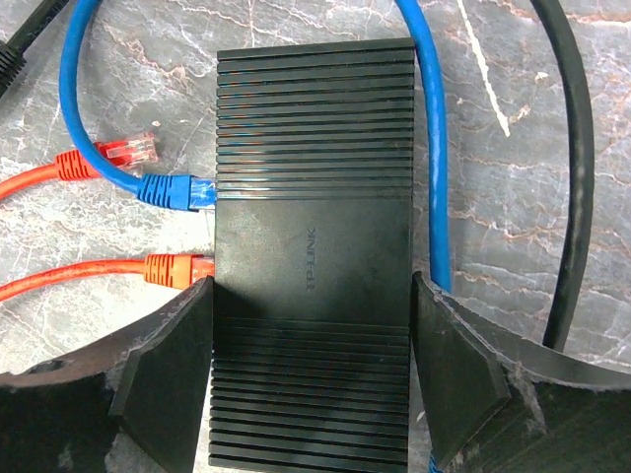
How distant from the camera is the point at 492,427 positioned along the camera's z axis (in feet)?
0.258

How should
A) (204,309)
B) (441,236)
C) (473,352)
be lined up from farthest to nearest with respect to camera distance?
(441,236) > (204,309) > (473,352)

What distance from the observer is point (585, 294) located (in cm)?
14.8

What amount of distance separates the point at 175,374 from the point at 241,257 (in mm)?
51

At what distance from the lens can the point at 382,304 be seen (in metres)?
0.132

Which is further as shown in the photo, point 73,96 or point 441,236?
point 73,96

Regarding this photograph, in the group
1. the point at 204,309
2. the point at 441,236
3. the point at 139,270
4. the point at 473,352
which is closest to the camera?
the point at 473,352

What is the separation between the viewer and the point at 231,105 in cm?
14.2

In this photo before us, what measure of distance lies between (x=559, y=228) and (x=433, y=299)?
0.211 feet

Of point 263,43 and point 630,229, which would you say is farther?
point 263,43

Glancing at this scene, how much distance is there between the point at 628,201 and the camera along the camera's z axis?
14.5 cm

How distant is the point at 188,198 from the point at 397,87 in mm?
82

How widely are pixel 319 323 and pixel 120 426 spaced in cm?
7.4

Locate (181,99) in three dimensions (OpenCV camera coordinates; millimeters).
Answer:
(-55, -57, 176)

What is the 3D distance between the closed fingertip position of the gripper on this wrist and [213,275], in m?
0.037

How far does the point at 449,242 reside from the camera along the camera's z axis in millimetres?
144

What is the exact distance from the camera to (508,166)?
0.501 ft

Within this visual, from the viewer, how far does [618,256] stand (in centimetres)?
14.6

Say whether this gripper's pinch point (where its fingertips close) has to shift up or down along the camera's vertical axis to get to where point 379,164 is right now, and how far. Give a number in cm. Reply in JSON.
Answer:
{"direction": "up", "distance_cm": 4.0}

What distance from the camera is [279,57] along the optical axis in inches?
5.49

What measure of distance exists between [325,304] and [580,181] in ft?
0.317

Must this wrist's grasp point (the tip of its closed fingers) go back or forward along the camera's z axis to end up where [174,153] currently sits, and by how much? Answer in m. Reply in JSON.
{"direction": "forward", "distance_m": 0.027}

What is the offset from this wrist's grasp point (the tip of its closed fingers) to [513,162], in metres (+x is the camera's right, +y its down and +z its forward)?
(0.071, -0.044, 0.003)

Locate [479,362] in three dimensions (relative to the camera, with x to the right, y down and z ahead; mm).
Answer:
(33, 25, 84)

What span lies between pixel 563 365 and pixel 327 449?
83mm

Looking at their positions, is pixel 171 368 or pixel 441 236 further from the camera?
pixel 441 236

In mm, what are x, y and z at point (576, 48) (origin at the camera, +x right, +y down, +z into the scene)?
(91, -65, 146)
